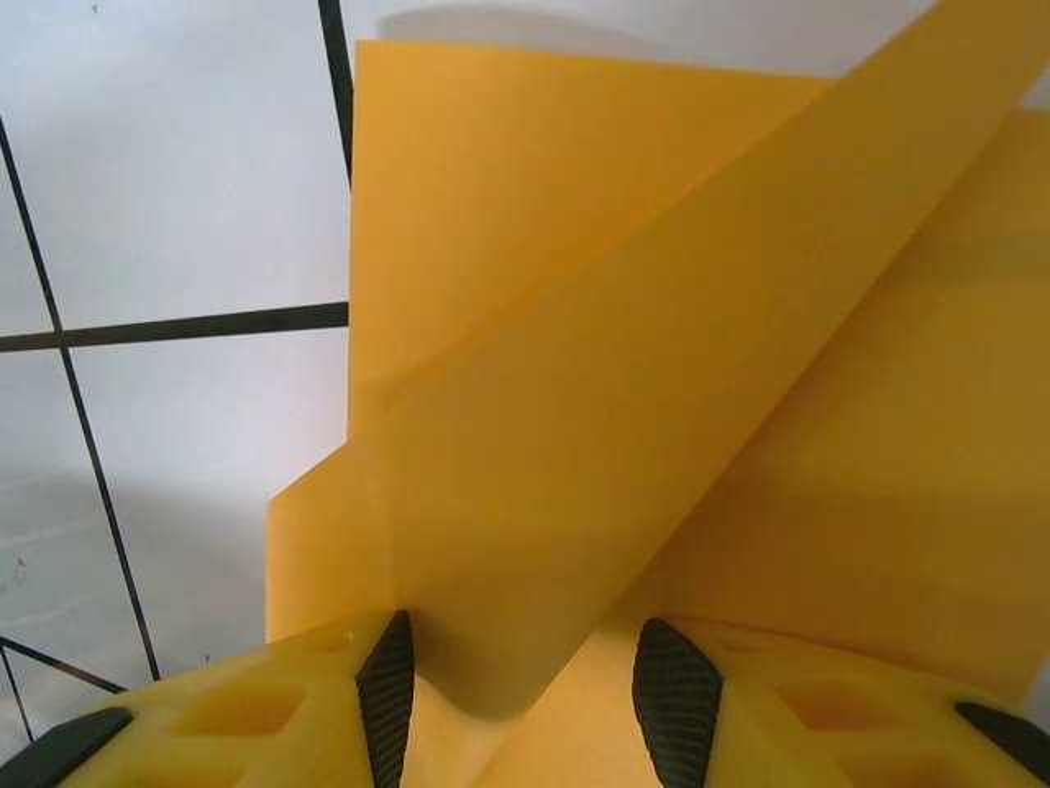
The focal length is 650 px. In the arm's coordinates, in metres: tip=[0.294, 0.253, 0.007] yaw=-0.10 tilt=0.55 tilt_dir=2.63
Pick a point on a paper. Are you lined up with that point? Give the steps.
Paper: pixel (657, 412)
Where the gripper would land: (538, 640)
Gap right in the picture ≈ 0.017 m
Gap up in the picture ≈ 0.037 m
Picture right, in the arm's axes = (cos(yaw), sin(yaw)) = (cos(-0.10), sin(-0.10)) = (0.995, -0.100)
Picture up, in the arm's axes = (-sin(yaw), cos(yaw)) = (0.100, 0.995)
Move = gap right · picture right + gap up · picture up = 0.017 · (0.995, -0.100) + 0.037 · (0.100, 0.995) = (0.021, 0.035) m
Goal = tip + move = (0.294, 0.253) + (0.021, 0.035) = (0.315, 0.288) m
Length of the move = √(0.021² + 0.035²) = 0.041 m
Lined up (within 0.02 m)? 0.041 ≥ 0.02, so no
